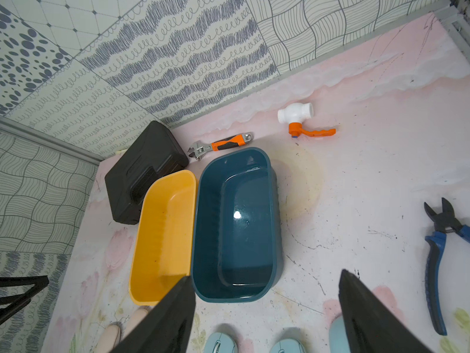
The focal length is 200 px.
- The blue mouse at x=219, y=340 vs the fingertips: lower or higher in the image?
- Lower.
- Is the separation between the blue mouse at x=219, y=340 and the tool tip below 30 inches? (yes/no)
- Yes.
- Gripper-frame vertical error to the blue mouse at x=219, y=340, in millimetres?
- Down: 290 millimetres.
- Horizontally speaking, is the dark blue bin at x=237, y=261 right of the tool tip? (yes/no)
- No.
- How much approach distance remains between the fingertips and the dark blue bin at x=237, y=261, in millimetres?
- Approx. 206 millimetres.
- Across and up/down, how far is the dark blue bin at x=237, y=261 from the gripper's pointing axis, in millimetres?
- Left: 55 millimetres, down: 223 millimetres.
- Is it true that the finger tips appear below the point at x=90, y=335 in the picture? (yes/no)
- No.
